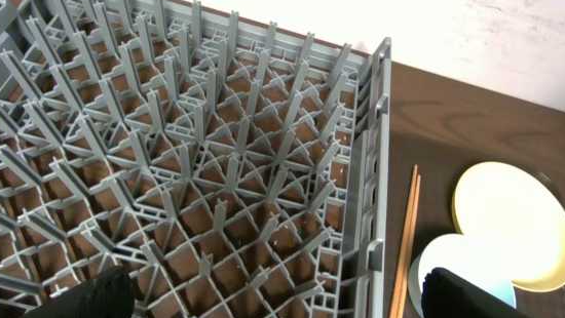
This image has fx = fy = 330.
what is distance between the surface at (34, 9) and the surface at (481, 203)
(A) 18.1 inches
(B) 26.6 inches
B
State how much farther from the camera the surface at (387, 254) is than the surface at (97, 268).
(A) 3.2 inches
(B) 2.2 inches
A
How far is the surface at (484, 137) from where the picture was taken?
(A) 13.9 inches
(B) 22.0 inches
B
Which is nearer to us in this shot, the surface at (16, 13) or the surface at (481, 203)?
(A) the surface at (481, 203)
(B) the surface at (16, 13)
B
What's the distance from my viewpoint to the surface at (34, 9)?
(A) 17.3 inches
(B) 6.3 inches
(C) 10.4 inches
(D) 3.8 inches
A
